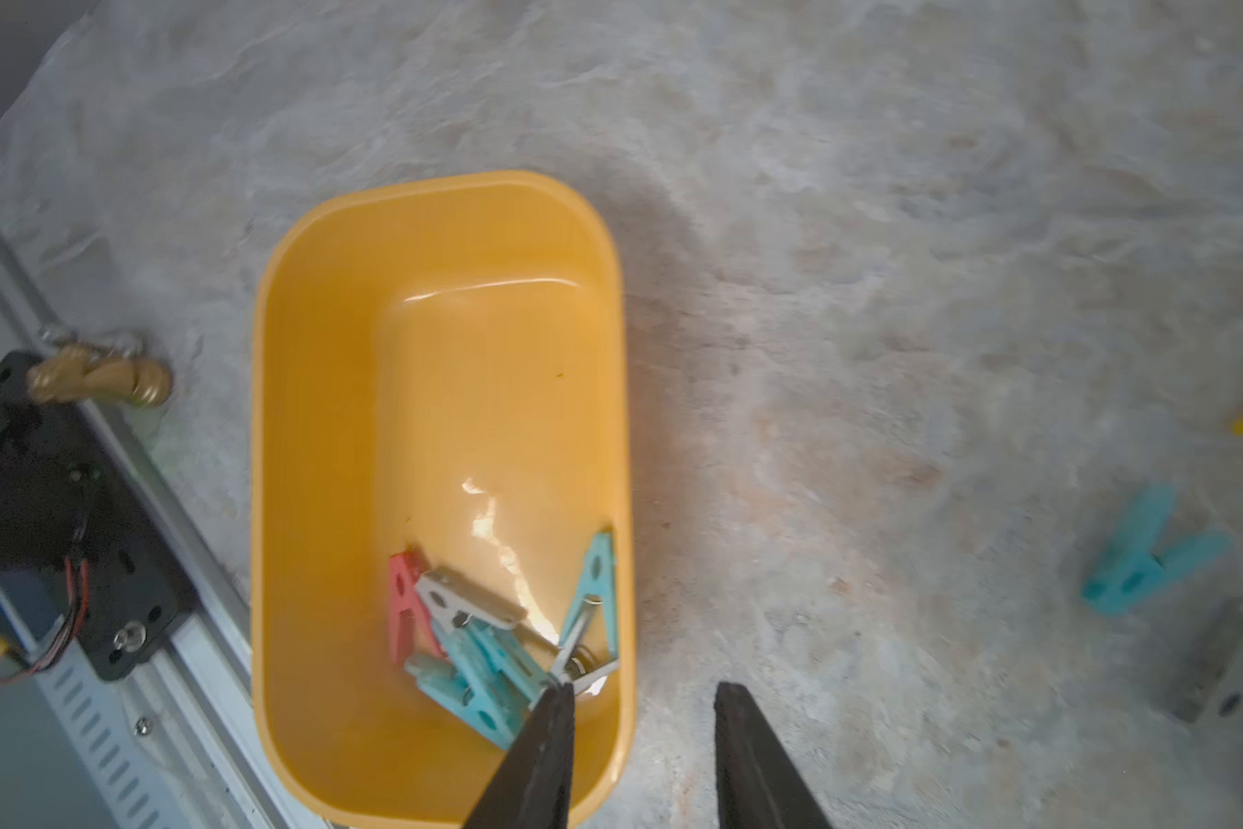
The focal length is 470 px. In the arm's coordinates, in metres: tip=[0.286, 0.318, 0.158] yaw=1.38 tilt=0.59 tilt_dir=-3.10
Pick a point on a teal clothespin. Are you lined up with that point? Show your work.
Teal clothespin: at (1131, 574)
Spot straight below the gripper: (689, 577)
Gap right in the image ≈ 0.191 m
Gap up in the image ≈ 0.009 m
Image right, in the arm's axes = (cos(yaw), sin(yaw)) = (cos(1.38), sin(1.38)) = (0.190, 0.982)
Image up, in the arm's axes = (-sin(yaw), cos(yaw)) = (-0.982, 0.190)
Move = gap right · image right + gap up · image up = 0.191 · (0.190, 0.982) + 0.009 · (-0.982, 0.190) = (0.027, 0.189) m
New position = tip + move = (0.286, 0.318) + (0.027, 0.189) = (0.313, 0.507) m
Distance to move = √(0.027² + 0.189²) = 0.191 m
Lined up (within 0.02 m)? 0.191 ≥ 0.02, so no
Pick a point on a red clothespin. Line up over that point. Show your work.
Red clothespin: at (408, 614)
Spot straight below the gripper: (689, 577)
Gap right in the image ≈ -0.151 m
Gap up in the image ≈ -0.021 m
Image right, in the arm's axes = (cos(yaw), sin(yaw)) = (cos(1.38), sin(1.38)) = (0.190, 0.982)
Image up, in the arm's axes = (-sin(yaw), cos(yaw)) = (-0.982, 0.190)
Move = gap right · image right + gap up · image up = -0.151 · (0.190, 0.982) + (-0.021) · (-0.982, 0.190) = (-0.008, -0.152) m
New position = tip + move = (0.286, 0.318) + (-0.008, -0.152) = (0.278, 0.166) m
Distance to move = √((-0.008)² + (-0.152)²) = 0.152 m
Lined up already (within 0.02 m)? 0.152 ≥ 0.02, so no
